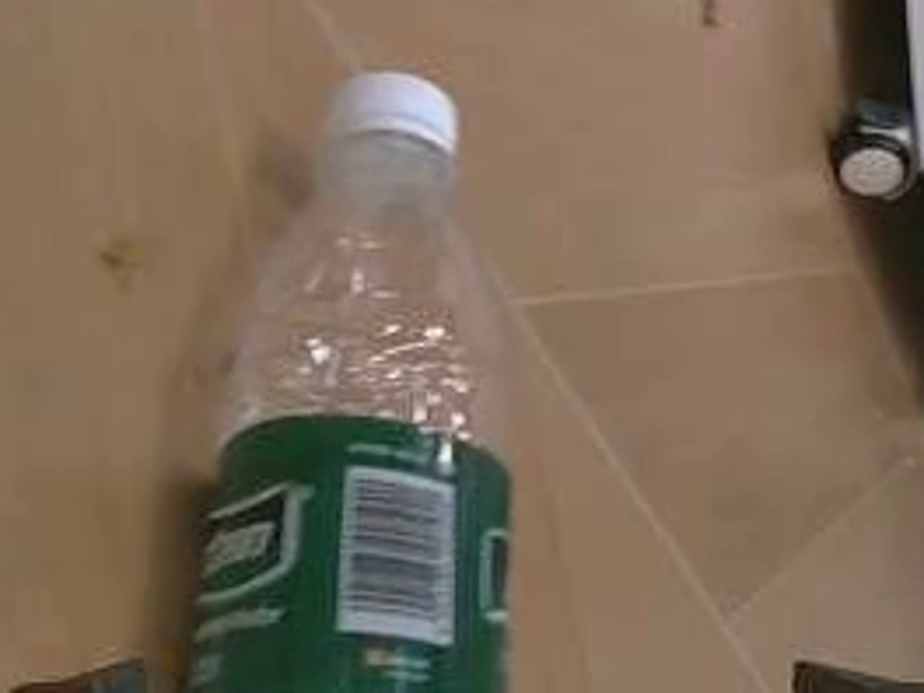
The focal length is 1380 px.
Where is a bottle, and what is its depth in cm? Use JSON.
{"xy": [348, 645], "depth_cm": 24.4}
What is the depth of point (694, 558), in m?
0.543
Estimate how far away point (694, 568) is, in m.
0.542
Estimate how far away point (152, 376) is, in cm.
28.5
